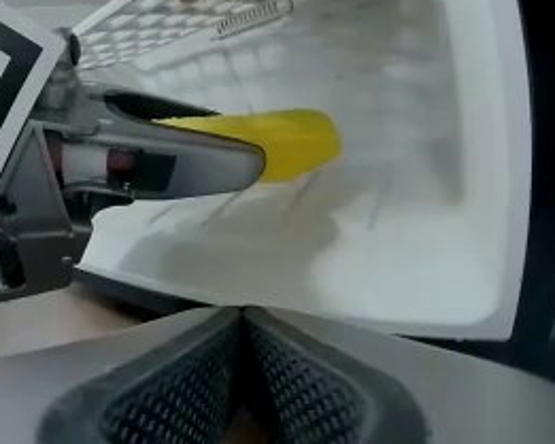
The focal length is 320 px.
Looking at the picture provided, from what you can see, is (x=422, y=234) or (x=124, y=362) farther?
(x=422, y=234)

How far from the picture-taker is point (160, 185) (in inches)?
5.77

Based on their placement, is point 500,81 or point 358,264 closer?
point 500,81

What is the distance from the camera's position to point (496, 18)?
0.07 meters

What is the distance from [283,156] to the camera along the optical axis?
19.6cm

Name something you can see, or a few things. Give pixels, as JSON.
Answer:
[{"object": "corn", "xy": [264, 143]}]

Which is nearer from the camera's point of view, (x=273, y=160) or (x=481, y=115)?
(x=481, y=115)

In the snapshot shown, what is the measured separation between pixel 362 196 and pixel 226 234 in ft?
0.35

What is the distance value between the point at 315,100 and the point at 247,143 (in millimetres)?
169

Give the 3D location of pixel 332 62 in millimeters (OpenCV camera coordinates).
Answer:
(56, -149, 278)

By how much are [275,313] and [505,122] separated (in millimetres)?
92

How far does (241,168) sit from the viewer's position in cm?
16.4

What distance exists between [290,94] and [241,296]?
0.21m

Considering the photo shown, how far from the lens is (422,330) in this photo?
139 mm

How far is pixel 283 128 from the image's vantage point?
0.20 metres

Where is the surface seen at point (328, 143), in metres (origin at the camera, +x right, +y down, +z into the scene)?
(0.035, -0.051, 0.208)

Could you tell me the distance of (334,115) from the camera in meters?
0.30

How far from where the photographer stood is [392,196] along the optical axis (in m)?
0.22
